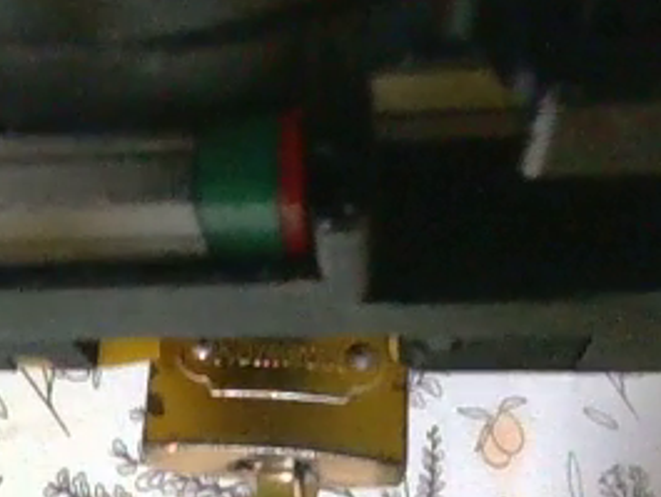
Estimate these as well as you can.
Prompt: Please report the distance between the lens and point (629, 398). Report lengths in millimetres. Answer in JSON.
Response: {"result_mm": 249}

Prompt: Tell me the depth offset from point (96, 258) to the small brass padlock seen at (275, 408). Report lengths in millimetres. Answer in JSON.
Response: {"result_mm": 39}

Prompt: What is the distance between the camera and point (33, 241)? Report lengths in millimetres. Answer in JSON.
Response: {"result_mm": 64}

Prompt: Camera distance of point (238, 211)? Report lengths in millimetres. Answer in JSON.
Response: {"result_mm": 62}

